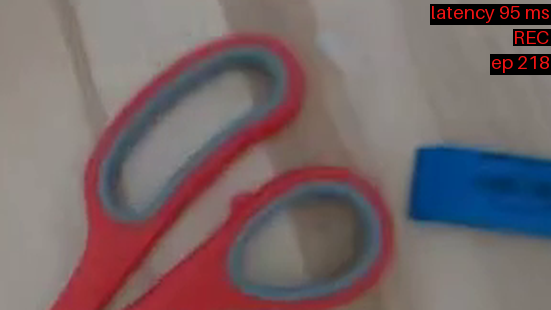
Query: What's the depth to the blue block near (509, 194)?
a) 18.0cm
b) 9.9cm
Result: a
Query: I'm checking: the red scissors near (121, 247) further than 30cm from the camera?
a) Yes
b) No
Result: b
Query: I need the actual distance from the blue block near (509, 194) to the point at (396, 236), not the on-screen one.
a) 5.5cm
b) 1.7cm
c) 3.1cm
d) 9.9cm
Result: c
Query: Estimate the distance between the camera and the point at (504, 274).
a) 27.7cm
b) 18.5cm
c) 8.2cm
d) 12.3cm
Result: b
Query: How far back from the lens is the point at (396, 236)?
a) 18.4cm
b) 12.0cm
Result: a
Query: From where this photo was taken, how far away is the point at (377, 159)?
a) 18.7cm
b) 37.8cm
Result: a
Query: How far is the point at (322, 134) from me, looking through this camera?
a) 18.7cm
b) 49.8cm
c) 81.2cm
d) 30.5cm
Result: a
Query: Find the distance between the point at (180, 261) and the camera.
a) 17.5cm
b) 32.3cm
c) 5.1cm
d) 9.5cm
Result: a
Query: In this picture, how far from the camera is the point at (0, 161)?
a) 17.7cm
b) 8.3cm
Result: a
